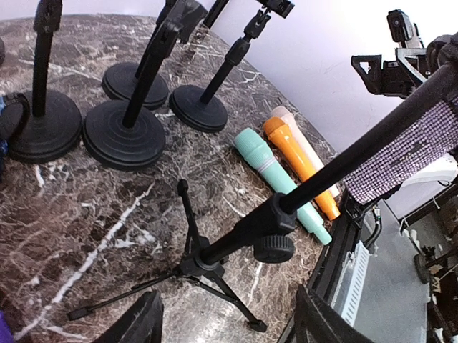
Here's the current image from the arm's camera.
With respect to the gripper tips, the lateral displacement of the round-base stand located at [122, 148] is one hundred twenty millimetres left.
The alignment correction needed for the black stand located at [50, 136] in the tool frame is one hundred ninety-two millimetres left and thirty-four millimetres up.
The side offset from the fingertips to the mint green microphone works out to forty-one millimetres right.
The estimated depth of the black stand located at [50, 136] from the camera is two hundred twenty millimetres.
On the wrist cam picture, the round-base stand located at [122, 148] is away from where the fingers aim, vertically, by four millimetres up.
